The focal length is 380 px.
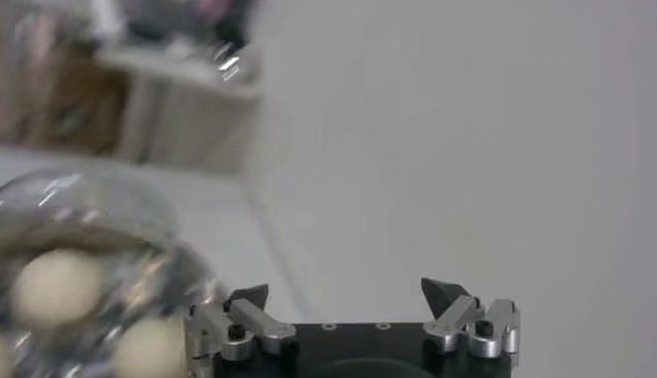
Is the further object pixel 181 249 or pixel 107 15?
pixel 107 15

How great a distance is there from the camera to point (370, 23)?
25.83 inches

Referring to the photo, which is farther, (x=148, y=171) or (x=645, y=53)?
(x=148, y=171)

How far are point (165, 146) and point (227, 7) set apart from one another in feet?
2.30

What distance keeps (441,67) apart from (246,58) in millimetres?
557

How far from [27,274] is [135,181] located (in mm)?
467

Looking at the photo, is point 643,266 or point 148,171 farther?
point 148,171

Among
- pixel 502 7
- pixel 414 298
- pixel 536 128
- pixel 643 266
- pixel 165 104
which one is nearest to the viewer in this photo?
pixel 643 266

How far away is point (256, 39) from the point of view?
0.99 m

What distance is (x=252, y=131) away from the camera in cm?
95.9

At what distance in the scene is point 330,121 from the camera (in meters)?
0.72

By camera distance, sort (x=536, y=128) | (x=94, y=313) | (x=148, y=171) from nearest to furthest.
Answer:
(x=94, y=313) < (x=536, y=128) < (x=148, y=171)

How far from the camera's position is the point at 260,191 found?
0.90 meters

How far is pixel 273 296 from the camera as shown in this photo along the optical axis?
2.355 ft

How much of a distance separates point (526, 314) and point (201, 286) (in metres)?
0.36

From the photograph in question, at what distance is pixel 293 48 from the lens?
0.84m

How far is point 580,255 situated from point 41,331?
0.54m

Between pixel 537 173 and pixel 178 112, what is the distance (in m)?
1.34

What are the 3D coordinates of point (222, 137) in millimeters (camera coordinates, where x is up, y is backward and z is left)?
(149, -1105, 309)

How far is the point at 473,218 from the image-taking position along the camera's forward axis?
47.6 centimetres

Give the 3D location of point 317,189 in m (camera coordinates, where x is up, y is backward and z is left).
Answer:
(-0.001, -0.734, 0.021)

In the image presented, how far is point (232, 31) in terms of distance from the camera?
3.133 ft

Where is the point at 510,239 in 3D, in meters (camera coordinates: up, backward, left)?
(-0.059, -0.438, -0.214)
